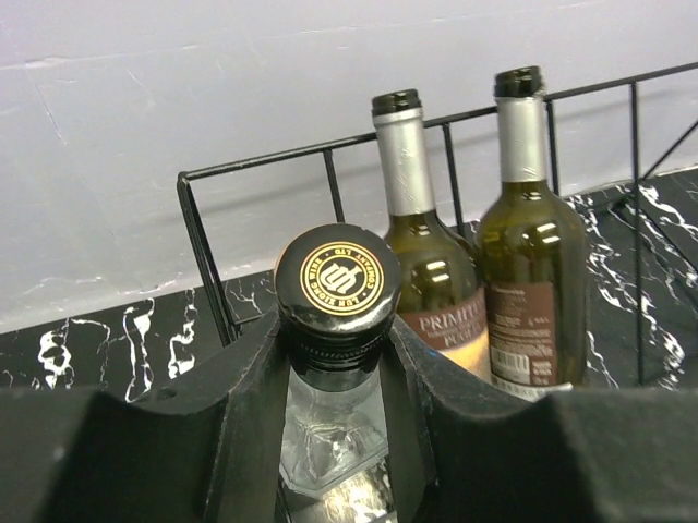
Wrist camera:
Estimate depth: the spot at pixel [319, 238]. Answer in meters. 0.099
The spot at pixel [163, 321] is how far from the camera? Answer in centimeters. 40.0
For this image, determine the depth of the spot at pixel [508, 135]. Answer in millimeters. 271
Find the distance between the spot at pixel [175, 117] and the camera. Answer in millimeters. 278
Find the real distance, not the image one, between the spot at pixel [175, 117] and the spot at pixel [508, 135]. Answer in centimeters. 21.6
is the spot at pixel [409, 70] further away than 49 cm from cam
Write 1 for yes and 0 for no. 0
